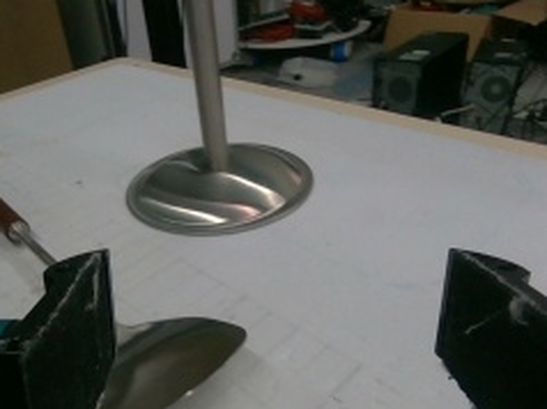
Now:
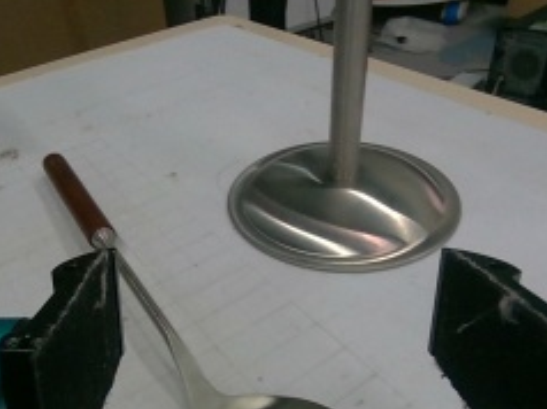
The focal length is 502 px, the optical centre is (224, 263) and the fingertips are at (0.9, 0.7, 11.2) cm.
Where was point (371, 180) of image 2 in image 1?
[239, 164]
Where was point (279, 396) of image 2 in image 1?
[167, 318]
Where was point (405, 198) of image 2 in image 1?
[268, 175]
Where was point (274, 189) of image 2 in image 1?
[163, 182]
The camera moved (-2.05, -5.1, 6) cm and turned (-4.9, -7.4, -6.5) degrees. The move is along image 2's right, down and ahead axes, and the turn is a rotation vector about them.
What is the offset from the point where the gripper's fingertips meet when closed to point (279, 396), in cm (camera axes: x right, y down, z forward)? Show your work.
Same point in image 1: (167, 318)
Lens distortion: small
Without the rotation = (167, 318) rotated by (4.9, 7.4, 6.5) degrees = (229, 272)
Shift in y = 272 - 396 = -124 px
Pixels from centre = 272 - 263 = 9 px
Depth = (focal length · move down - pixels from centre · move ahead) / shift = (502 · (-5.1) - 9 · 6) / (-124) = (-2560.2 - 54) / (-124) = -2614.2 / (-124) = 21.1 cm
Right of the camera = (x - centre x) · depth / focal length = (279 - 224) · 21.1 / 502 = 2.3 cm
Down from the camera = (y - centre y) · depth / focal length = (396 - 263) · 21.1 / 502 = 5.6 cm
Offset = (right, down, depth) - fingertips = (2.3, 5.6, 21.1) - (0.9, 0.7, 11.2) = (1.4, 4.9, 9.9) cm
Between the fingers? no
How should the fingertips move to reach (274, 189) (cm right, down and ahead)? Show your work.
Same point in image 1: (163, 182)
Lens distortion: small
Without the rotation = (163, 182) rotated by (4.9, 7.4, 6.5) degrees = (240, 135)
Shift in y = 135 - 189 = -54 px
Pixels from centre = 135 - 263 = -128 px
Depth = (focal length · move down - pixels from centre · move ahead) / shift = (502 · (-5.1) - (-128) · 6) / (-54) = (-2560.2 - (-768)) / (-54) = -1792.2 / (-54) = 33.2 cm
Right of the camera = (x - centre x) · depth / focal length = (274 - 224) · 33.2 / 502 = 3.3 cm
Down from the camera = (y - centre y) · depth / focal length = (189 - 263) · 33.2 / 502 = -4.9 cm
Offset = (right, down, depth) - fingertips = (3.3, -4.9, 33.2) - (0.9, 0.7, 11.2) = (2.4, -5.6, 22.0) cm
Between the fingers? no
